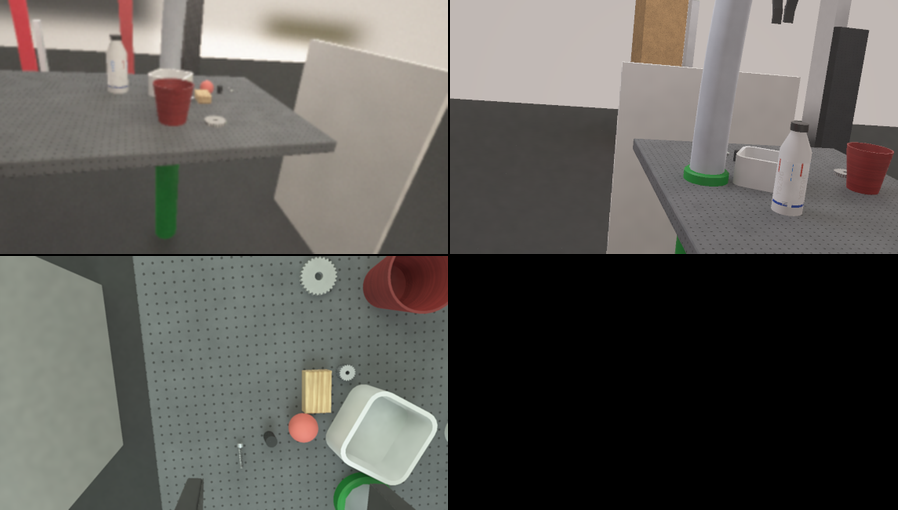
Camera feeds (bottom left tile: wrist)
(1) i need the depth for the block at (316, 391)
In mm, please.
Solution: about 442 mm
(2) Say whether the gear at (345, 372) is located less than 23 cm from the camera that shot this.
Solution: no
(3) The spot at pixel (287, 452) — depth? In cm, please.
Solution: about 48.0 cm
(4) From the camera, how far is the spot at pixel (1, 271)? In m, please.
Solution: about 0.569 m
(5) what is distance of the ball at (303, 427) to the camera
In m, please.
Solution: about 0.431 m
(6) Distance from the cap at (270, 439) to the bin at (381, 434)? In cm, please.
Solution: about 17.9 cm
